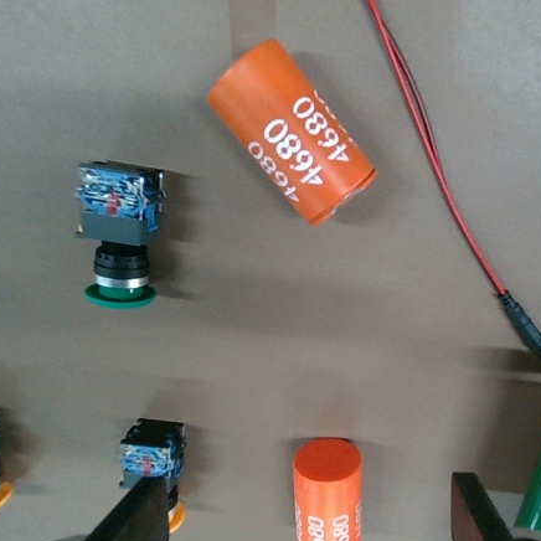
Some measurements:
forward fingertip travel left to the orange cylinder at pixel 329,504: 14 centimeters
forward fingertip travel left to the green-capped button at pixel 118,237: 10 centimeters
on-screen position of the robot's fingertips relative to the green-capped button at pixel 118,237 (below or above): below
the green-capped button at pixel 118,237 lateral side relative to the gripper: left
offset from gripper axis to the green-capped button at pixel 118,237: 11 centimeters left, 9 centimeters up
